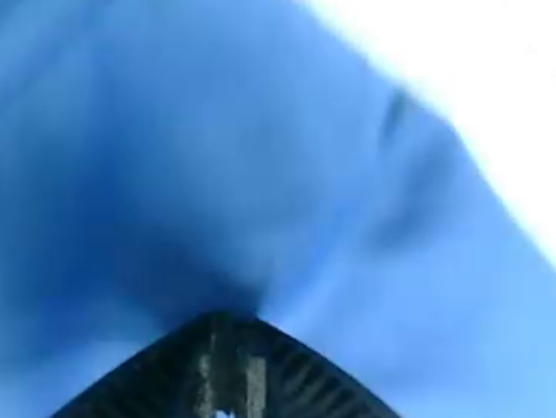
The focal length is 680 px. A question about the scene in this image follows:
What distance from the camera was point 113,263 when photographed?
0.424 feet

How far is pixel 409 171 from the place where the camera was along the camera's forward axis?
0.130m

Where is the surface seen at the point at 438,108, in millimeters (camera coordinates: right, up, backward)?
(31, 19, -132)

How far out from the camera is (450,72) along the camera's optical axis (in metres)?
0.130

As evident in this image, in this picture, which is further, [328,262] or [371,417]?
[328,262]

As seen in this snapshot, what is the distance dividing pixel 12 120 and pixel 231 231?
0.043 meters

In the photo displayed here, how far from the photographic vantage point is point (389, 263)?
0.436 feet

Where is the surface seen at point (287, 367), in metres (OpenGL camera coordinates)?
(0.002, -0.027, -0.115)

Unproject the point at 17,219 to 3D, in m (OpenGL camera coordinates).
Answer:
(-0.048, -0.002, -0.127)

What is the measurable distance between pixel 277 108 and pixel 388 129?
2.2 centimetres

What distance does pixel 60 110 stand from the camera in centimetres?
12.0

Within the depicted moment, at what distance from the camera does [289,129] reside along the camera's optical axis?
0.400 feet

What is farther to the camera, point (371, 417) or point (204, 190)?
point (204, 190)

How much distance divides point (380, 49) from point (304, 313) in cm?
5.3

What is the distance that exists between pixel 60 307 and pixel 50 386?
0.019m

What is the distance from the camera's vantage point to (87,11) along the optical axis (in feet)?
0.377

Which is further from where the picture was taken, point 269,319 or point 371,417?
point 269,319

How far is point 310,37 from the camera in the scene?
0.399 feet

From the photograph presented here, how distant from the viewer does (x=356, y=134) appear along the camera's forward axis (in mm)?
125

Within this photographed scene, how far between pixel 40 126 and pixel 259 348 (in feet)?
0.181

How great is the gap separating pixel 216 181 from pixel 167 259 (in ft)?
0.060
